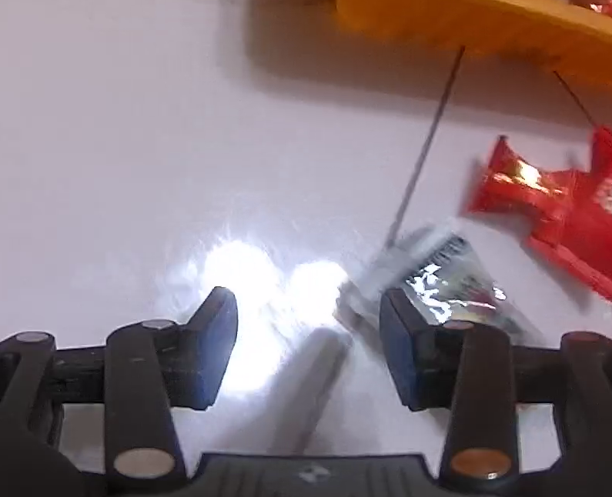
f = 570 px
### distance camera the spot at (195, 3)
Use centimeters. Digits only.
22.2

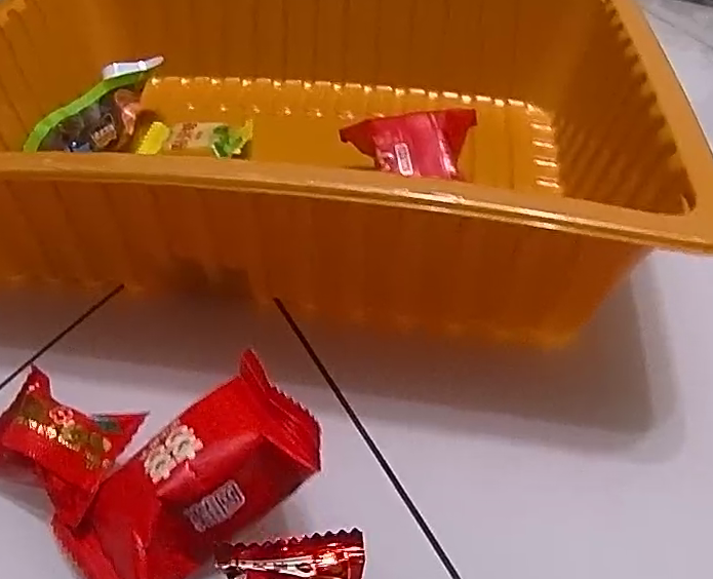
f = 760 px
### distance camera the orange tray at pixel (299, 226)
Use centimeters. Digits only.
20.9

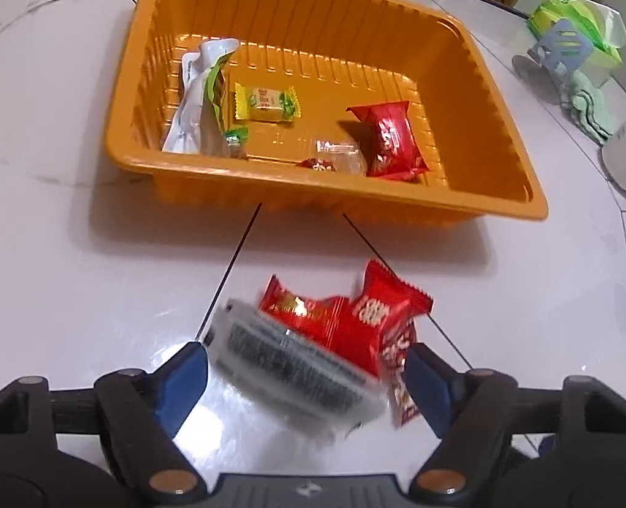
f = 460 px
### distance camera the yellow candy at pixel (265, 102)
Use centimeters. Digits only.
30.3

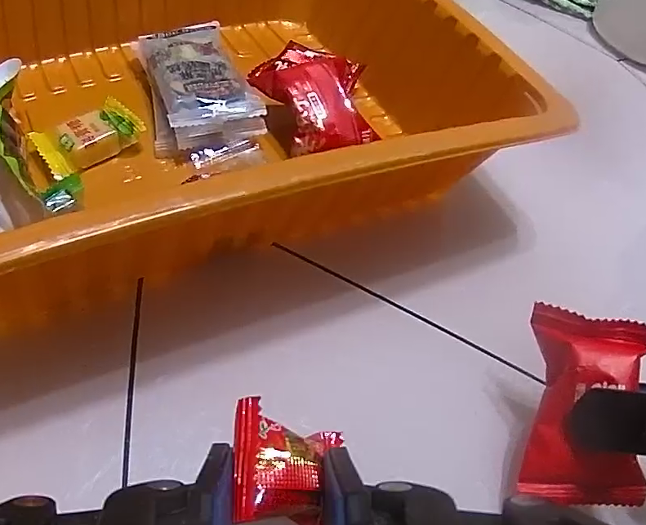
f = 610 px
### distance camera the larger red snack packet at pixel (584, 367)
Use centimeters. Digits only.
18.8

